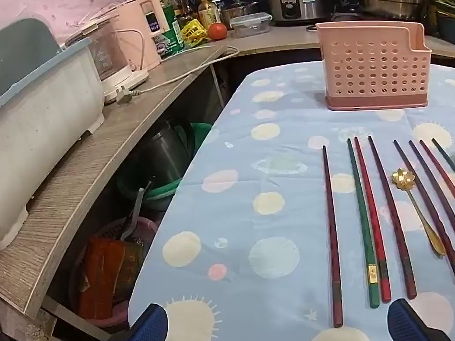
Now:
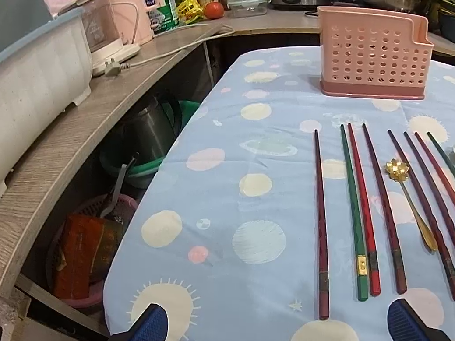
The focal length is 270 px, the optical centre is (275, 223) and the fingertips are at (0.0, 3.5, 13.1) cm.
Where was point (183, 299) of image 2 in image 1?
[205, 314]
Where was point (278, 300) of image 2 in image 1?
[294, 311]
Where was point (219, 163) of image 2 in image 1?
[233, 184]
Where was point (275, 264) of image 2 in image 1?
[290, 277]
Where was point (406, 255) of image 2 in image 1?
[415, 261]
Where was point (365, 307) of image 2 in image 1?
[377, 313]
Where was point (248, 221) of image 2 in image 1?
[263, 238]
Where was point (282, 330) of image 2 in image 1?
[298, 339]
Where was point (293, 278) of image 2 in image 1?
[307, 289]
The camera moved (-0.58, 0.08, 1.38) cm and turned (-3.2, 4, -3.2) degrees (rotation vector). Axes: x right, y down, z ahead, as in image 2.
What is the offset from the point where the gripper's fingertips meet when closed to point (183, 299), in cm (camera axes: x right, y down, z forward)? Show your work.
Match in image 1: (205, 314)
Lens distortion: small
Corrected for the turn = (205, 314) rotated by (3.2, -4, 3.2) degrees = (181, 295)
Shift in y = 295 − 299 = -4 px, too small to triangulate
Depth by eye ≈ 21.6 cm
Right of the camera ≈ -7.9 cm
Down from the camera ≈ 6.5 cm
From the fingertips = (right, down, depth) − fingertips = (-7.9, 6.5, 21.6) − (0.0, 3.5, 13.1) = (-7.9, 3.0, 8.5) cm
Between the fingers? no
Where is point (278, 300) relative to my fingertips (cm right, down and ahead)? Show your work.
Match in image 1: (294, 311)
Lens distortion: small
Corrected for the turn = (294, 311) rotated by (3.2, -4, 3.2) degrees = (271, 295)
Shift in x = 271 − 278 = -7 px, too small to triangulate
Depth by eye ≈ 21.0 cm
Right of the camera ≈ 0.3 cm
Down from the camera ≈ 6.2 cm
From the fingertips = (right, down, depth) − fingertips = (0.3, 6.2, 21.0) − (0.0, 3.5, 13.1) = (0.3, 2.7, 7.9) cm
Between the fingers? no
